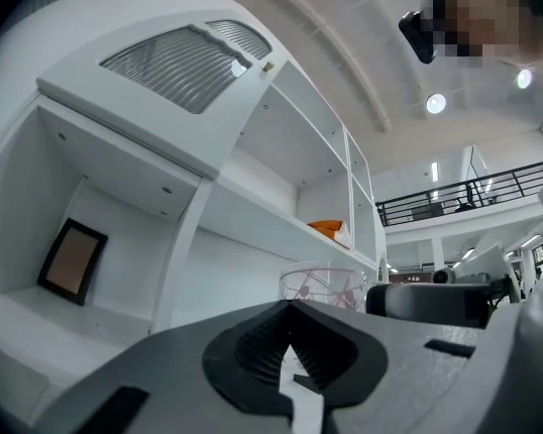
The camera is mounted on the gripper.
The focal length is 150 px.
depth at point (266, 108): 0.376 metres.
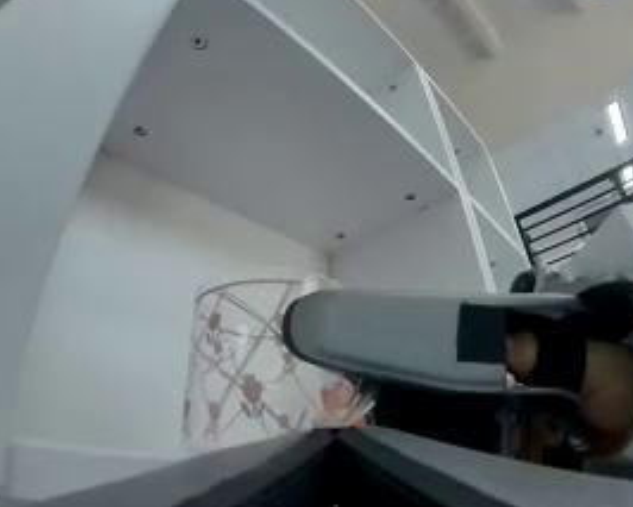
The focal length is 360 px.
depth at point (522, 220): 4.035 metres.
